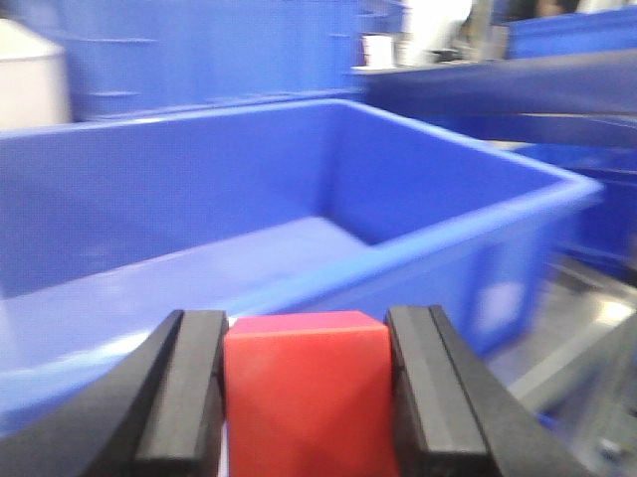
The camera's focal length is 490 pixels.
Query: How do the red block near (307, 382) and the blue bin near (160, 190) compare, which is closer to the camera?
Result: The red block
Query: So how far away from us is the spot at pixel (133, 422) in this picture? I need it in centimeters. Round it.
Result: About 7 cm
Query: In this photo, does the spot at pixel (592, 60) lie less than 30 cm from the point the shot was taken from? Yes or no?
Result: No
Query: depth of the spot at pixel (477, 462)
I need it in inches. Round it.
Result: About 3 in
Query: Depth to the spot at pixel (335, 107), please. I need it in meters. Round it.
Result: About 0.66 m
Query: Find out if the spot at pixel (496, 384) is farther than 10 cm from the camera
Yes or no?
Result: No
